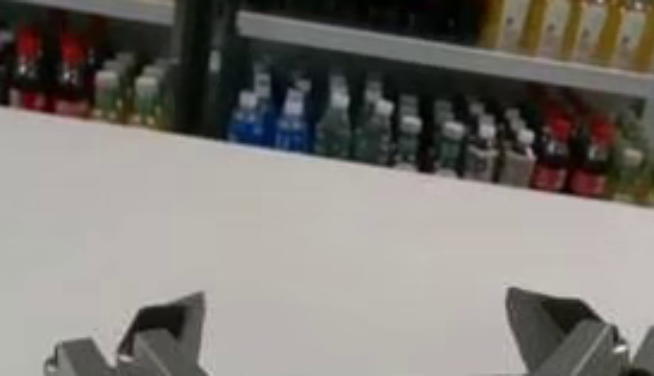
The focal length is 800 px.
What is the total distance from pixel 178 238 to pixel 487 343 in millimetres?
193

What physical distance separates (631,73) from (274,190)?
1.067 m

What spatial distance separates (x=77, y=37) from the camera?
1.496 meters

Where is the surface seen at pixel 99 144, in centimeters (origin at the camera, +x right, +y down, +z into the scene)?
(-16.4, -3.1, 58.8)

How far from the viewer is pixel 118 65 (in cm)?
151.0

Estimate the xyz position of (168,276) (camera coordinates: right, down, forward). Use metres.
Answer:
(-0.086, 0.049, 0.444)

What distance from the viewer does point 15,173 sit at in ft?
1.733

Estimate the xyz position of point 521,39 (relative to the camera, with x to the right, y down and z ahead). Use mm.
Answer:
(355, -270, 1426)

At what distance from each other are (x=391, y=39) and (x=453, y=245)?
0.909 meters

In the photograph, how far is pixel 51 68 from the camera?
58.27 inches

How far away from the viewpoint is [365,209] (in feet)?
1.837

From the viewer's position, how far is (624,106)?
5.626ft

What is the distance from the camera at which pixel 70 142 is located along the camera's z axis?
585mm

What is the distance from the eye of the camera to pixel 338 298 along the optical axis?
0.449 meters

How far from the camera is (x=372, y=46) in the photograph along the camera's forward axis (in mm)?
1402

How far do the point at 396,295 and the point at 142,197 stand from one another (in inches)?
7.11

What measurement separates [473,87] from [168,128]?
664mm
